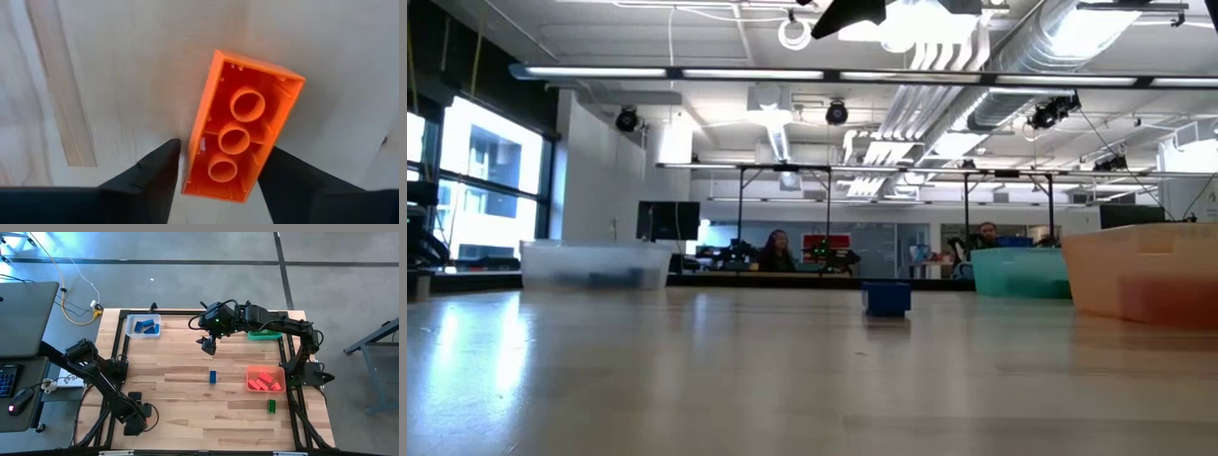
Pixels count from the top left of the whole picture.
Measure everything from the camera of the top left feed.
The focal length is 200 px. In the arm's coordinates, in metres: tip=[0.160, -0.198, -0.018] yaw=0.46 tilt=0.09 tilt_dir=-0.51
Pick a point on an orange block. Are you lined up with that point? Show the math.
Orange block: pixel (240, 127)
Going straight down, the gripper lands at: (219, 149)
Error right in the image: about 0.004 m
Error up in the image: about 0.026 m
Image right, in the arm's axes = (cos(yaw), sin(yaw)) = (cos(0.46), sin(0.46)) = (0.896, 0.444)
Image up, in the arm's axes = (-sin(yaw), cos(yaw)) = (-0.444, 0.896)
Move = error right * image right + error up * image up = 0.004 * (0.896, 0.444) + 0.026 * (-0.444, 0.896) = (-0.008, 0.025) m
Goal = tip + move = (0.160, -0.198) + (-0.008, 0.025) = (0.152, -0.173) m
Length of the move = sqrt((-0.008)^2 + 0.025^2) = 0.026 m
Lined up (within 0.02 m)? 0.026 >= 0.02, so no
